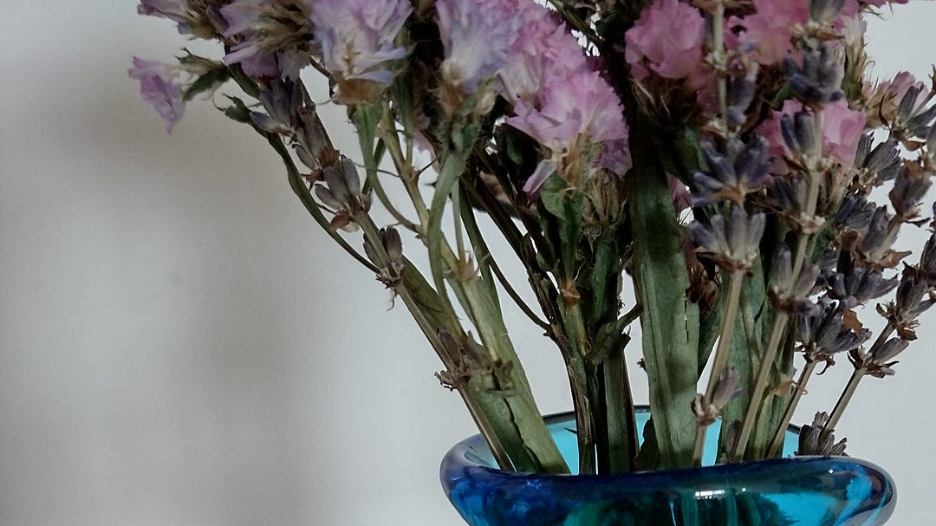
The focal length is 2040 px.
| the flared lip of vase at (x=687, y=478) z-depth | 0.273 meters |
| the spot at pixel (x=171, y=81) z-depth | 0.293 meters |
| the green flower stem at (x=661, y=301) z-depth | 0.290 meters |
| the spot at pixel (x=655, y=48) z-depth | 0.265 meters |
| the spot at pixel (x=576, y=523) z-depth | 0.277 meters |
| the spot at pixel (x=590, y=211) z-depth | 0.279 meters |
